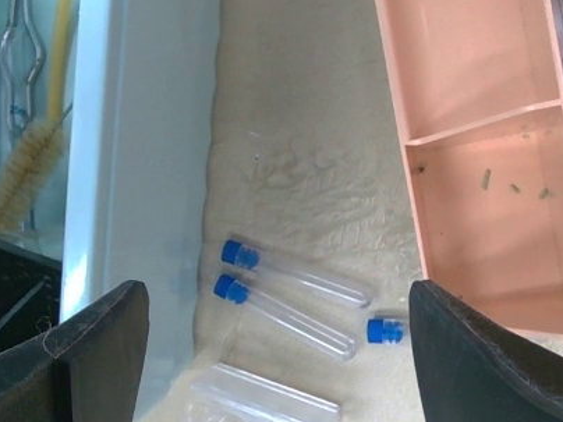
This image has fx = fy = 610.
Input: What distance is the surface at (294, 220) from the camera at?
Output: 0.331 m
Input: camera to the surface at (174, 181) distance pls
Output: 0.279 m
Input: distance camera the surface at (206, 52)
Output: 0.316 m
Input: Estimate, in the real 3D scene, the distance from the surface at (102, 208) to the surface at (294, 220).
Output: 0.144 m
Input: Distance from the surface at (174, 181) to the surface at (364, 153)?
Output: 0.102 m
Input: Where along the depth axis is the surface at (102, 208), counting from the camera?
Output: 0.204 m
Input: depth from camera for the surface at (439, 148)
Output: 0.296 m
